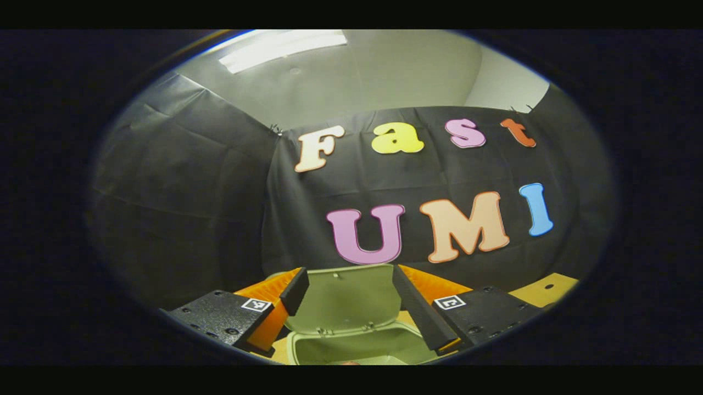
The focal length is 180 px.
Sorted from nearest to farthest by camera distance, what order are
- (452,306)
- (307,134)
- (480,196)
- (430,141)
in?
1. (452,306)
2. (480,196)
3. (430,141)
4. (307,134)

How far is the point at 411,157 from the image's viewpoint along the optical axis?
27.66 inches

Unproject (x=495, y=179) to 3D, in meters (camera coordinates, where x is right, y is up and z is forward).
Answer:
(0.619, 0.096, 0.555)

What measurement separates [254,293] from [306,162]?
83.0 cm

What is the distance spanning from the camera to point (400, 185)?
0.670 meters

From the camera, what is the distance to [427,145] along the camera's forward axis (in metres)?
0.703

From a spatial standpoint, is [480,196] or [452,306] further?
[480,196]

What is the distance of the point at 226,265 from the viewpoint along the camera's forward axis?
51.4cm

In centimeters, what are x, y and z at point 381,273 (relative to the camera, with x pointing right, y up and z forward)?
(3.9, -10.8, 20.1)

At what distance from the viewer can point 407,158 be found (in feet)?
2.314

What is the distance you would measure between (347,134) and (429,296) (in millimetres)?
879

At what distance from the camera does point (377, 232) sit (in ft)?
2.126

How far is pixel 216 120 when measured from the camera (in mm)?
537

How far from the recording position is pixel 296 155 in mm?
890

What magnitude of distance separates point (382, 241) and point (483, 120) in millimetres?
918

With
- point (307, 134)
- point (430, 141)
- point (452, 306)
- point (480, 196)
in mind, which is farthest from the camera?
point (307, 134)

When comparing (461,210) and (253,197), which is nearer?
(461,210)

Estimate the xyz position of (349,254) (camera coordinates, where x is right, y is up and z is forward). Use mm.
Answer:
(-10, -248, 657)

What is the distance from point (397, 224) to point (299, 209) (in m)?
0.440

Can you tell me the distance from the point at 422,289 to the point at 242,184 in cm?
82.8

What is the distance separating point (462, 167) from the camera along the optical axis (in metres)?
0.615

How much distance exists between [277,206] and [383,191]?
1.692 feet

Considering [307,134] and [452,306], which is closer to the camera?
[452,306]
